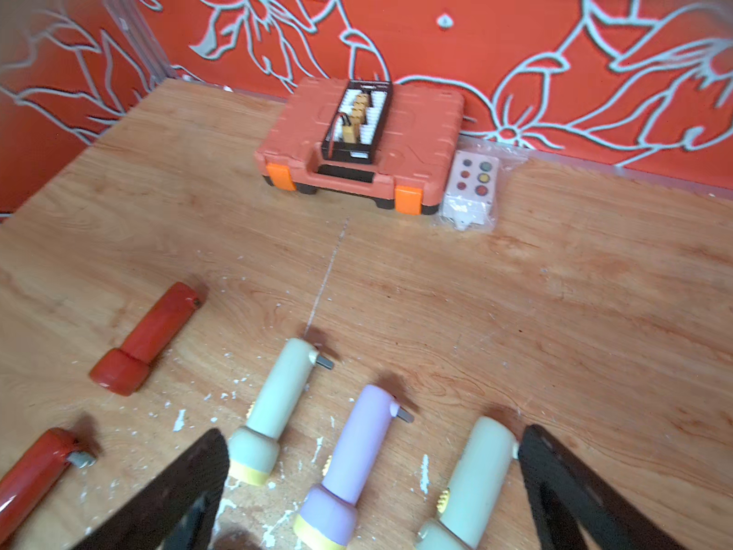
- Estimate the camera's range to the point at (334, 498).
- 25.1 cm
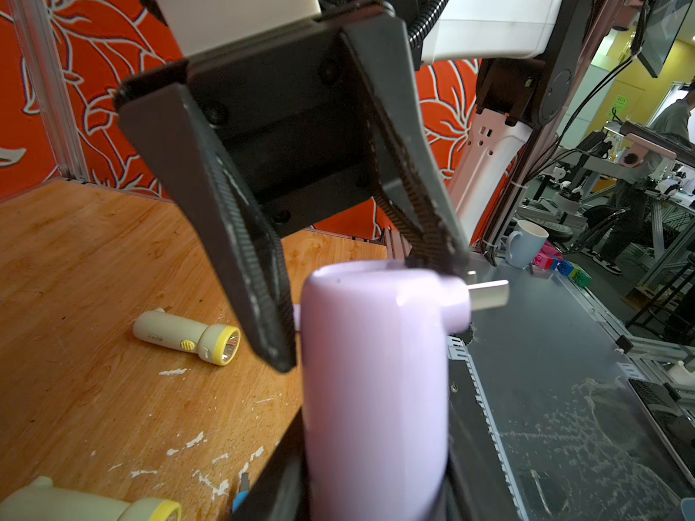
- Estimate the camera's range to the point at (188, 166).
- 8.1 cm
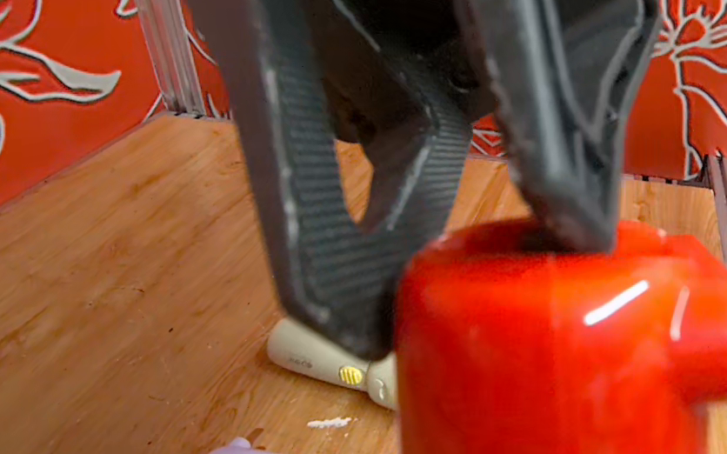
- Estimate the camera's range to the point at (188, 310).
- 55.7 cm
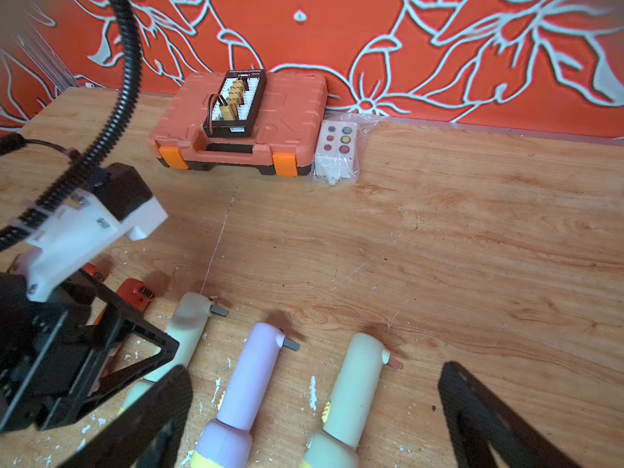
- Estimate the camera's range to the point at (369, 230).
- 36.2 cm
